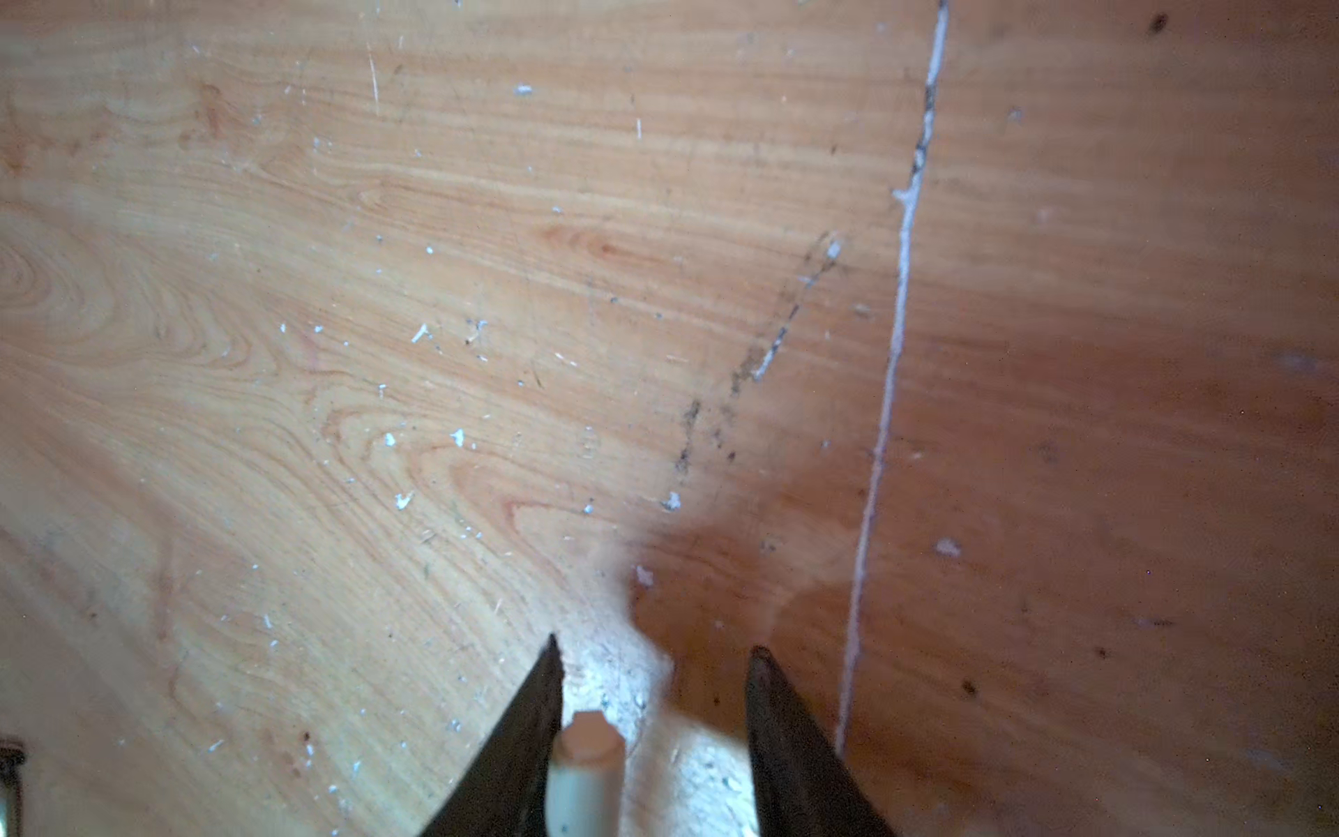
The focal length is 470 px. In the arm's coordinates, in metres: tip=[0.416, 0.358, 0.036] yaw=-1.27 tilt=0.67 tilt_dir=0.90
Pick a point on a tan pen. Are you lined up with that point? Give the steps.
Tan pen: pixel (587, 768)
Going straight down, the gripper lands at: (648, 672)
Offset right in the picture ≈ 0.000 m
Offset up in the picture ≈ -0.004 m
Picture right, in the arm's axes = (cos(yaw), sin(yaw)) = (cos(-1.27), sin(-1.27)) = (0.296, -0.955)
Picture up, in the arm's axes = (-sin(yaw), cos(yaw)) = (0.955, 0.296)
Move = offset right × picture right + offset up × picture up = 0.000 × (0.296, -0.955) + (-0.004) × (0.955, 0.296) = (-0.004, -0.001) m
New position = tip + move = (0.416, 0.358) + (-0.004, -0.001) = (0.412, 0.357) m
Length of the move = √((-0.004)² + (-0.001)²) = 0.004 m
Lined up (within 0.02 m)? 0.004 < 0.02, so yes
